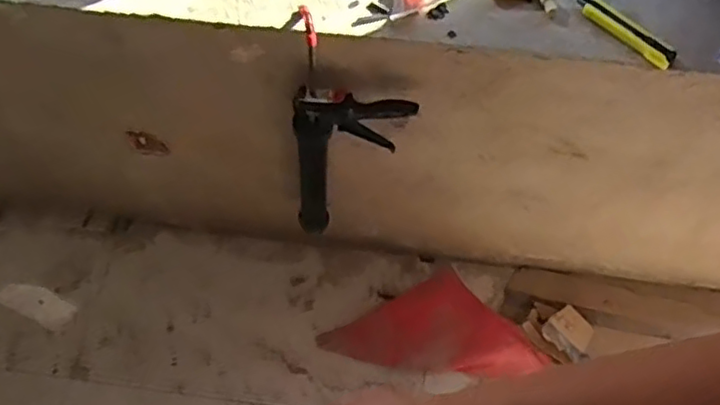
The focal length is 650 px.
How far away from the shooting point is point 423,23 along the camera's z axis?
3.014 feet

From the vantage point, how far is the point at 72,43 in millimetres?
1065

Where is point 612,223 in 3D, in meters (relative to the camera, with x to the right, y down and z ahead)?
(0.519, 0.045, 1.298)

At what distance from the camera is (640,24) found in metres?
0.881

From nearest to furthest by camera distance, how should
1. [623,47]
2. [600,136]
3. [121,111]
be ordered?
[623,47]
[600,136]
[121,111]

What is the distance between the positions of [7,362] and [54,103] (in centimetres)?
65.2

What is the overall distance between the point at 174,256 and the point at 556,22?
1090 mm

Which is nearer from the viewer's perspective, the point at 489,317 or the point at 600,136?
the point at 600,136

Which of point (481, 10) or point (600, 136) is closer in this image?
point (481, 10)

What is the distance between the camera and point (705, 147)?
40.64 inches

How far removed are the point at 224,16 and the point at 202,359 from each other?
850 mm

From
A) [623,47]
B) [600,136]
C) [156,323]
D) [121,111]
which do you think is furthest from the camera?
[156,323]

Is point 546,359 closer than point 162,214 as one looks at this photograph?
Yes

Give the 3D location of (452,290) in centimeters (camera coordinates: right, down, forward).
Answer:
(22.3, 21.3, 152.5)

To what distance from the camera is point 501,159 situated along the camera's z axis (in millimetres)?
1160

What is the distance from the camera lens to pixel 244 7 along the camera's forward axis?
0.959 meters

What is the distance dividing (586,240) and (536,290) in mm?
226

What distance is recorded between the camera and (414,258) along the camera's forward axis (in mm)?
1577

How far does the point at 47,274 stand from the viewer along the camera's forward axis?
1.624m

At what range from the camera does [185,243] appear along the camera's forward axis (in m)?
1.628

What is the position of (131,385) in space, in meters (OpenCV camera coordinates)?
(-0.521, 0.423, 1.489)

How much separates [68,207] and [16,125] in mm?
273

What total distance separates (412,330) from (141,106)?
2.477 feet
